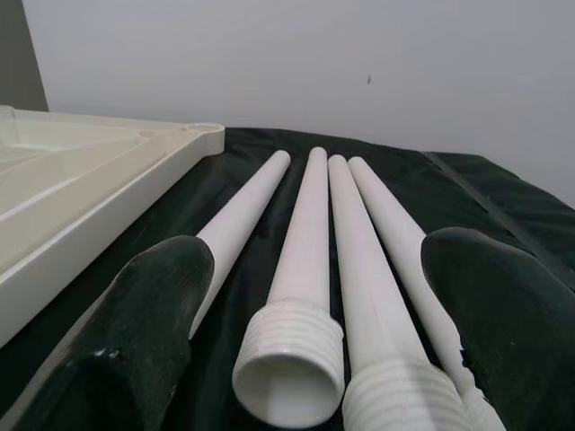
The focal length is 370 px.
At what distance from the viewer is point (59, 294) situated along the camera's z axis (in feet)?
0.629

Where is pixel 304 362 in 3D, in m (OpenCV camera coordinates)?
(0.006, 0.056, 0.135)

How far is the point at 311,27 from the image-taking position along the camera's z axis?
0.486m

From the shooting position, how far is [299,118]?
0.530 metres

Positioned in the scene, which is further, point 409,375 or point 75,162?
point 75,162

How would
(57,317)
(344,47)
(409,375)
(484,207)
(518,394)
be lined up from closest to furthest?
(518,394) < (409,375) < (57,317) < (484,207) < (344,47)

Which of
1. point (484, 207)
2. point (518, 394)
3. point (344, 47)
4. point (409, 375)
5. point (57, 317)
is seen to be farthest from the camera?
point (344, 47)

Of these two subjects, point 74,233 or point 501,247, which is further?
point 74,233

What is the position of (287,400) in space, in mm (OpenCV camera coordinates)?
(0, 71, 136)

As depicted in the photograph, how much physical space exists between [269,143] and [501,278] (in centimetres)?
44.2

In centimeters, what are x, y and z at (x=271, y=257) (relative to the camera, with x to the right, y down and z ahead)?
(-1.0, 3.2, 25.2)

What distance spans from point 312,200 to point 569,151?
437 mm

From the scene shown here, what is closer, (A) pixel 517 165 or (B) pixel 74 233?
(B) pixel 74 233

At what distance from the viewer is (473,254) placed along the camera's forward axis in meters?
0.079

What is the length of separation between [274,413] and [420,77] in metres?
0.481

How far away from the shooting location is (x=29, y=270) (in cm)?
17.8

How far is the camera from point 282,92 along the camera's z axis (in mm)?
519

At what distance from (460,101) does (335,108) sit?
171 millimetres

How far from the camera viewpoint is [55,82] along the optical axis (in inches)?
22.02

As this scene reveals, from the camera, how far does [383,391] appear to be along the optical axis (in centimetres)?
11.9

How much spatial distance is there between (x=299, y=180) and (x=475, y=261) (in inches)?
12.48

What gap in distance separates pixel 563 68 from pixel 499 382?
1.817 ft

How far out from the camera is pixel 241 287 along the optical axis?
21.8 cm
